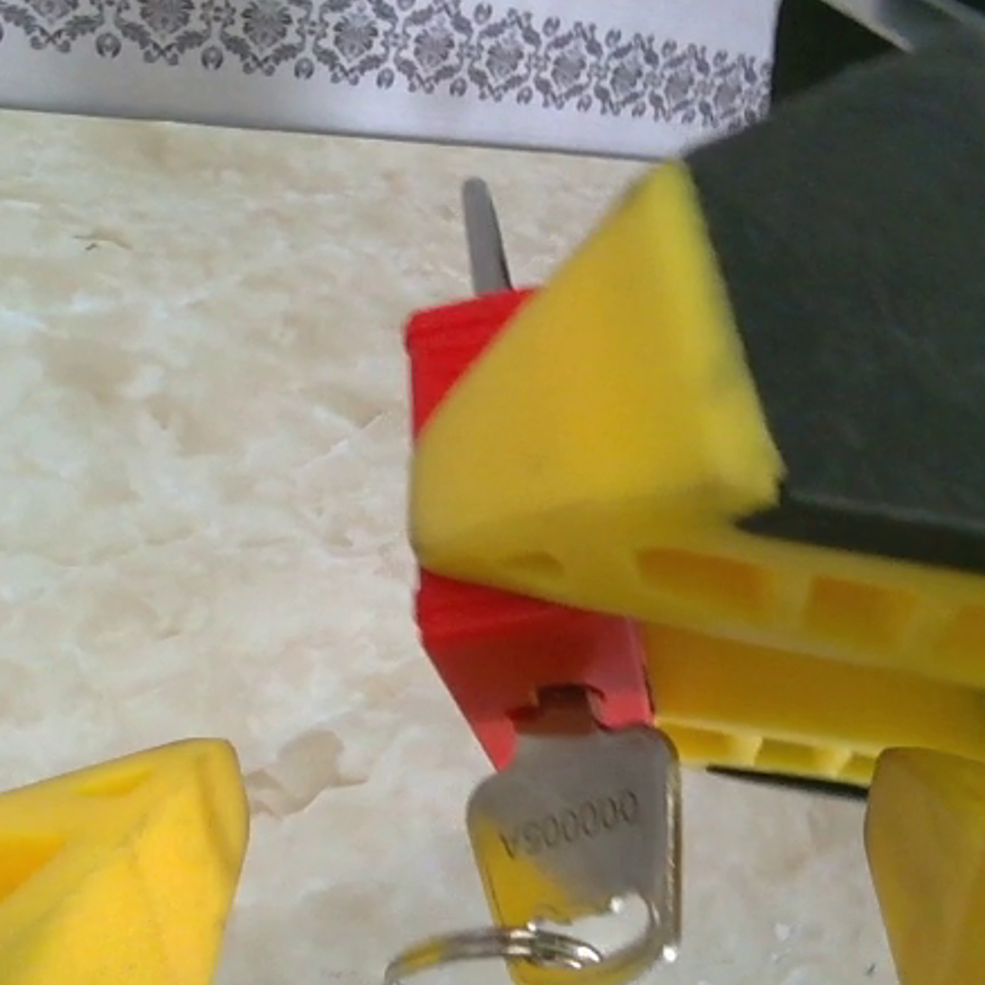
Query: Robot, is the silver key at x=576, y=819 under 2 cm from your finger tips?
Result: yes
